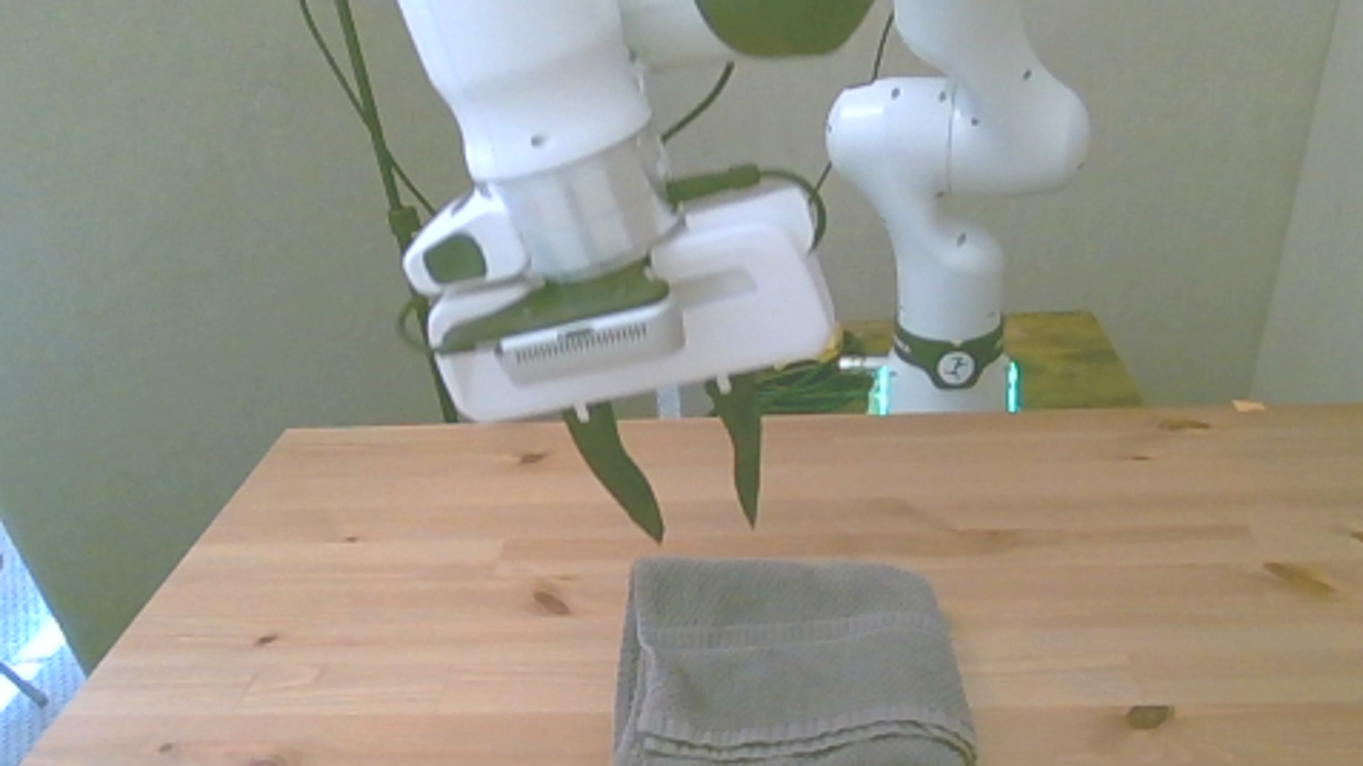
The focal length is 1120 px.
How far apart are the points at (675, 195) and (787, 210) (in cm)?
5.3
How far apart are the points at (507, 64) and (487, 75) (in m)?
0.01
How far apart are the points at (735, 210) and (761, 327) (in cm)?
5.8
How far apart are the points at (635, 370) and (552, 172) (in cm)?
11.6
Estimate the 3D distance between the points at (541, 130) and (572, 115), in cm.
1.5
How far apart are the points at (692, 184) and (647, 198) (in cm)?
2.4
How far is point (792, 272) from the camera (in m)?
0.53
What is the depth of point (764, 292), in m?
0.54
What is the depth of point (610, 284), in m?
0.53
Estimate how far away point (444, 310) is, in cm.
54.7
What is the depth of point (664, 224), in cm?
52.8
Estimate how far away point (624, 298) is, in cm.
54.5
